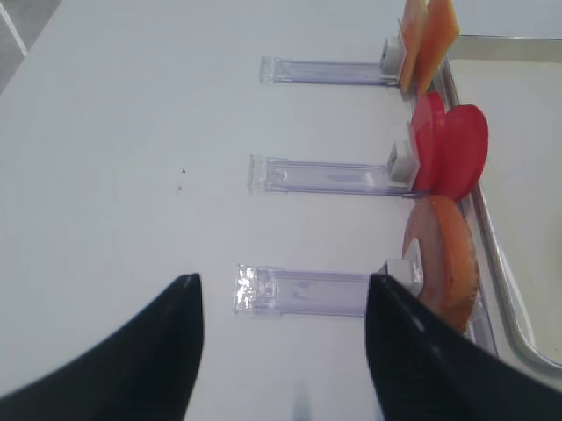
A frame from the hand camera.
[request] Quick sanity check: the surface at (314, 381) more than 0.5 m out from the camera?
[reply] No
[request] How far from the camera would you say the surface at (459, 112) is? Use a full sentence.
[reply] The range from the camera to the surface at (459, 112) is 0.341 m.
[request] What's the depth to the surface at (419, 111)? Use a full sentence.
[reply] The surface at (419, 111) is at a depth of 0.361 m.
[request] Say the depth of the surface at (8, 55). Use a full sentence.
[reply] The distance between the lens and the surface at (8, 55) is 0.510 m.
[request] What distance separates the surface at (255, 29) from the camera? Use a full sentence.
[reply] The depth at the surface at (255, 29) is 0.536 m.
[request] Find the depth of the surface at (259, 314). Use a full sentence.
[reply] From where the picture was taken, the surface at (259, 314) is about 0.322 m away.
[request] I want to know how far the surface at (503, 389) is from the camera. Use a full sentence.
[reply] The surface at (503, 389) has a depth from the camera of 0.066 m.
